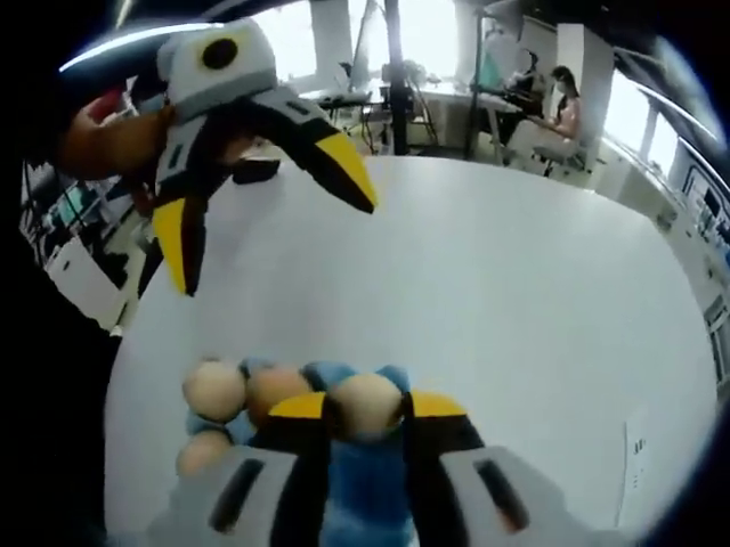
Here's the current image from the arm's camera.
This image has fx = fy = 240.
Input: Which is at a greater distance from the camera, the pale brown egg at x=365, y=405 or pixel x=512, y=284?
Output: pixel x=512, y=284
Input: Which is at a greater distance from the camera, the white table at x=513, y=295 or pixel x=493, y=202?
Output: pixel x=493, y=202
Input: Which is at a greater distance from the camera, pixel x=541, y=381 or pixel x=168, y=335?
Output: pixel x=168, y=335
